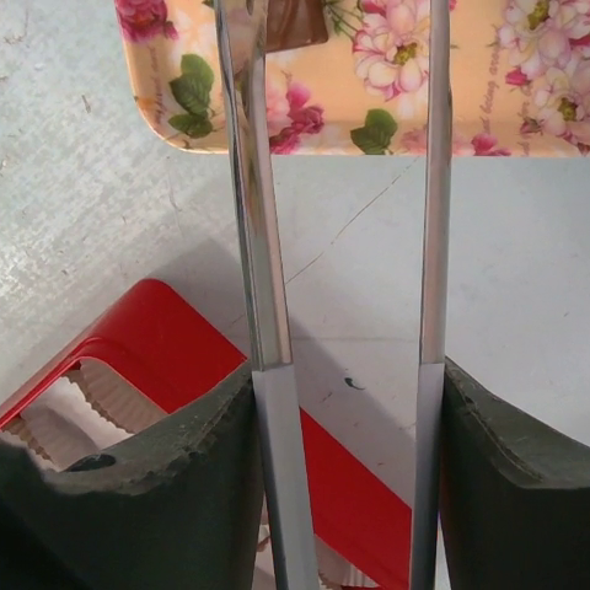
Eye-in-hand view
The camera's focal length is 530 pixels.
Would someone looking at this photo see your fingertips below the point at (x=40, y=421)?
No.
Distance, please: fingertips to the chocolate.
About 13.0 cm straight-line.
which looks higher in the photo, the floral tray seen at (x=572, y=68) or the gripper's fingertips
The floral tray seen at (x=572, y=68) is higher in the photo.
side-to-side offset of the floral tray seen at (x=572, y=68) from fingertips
8.8 cm to the right.
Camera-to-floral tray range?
Roughly 20.5 cm.
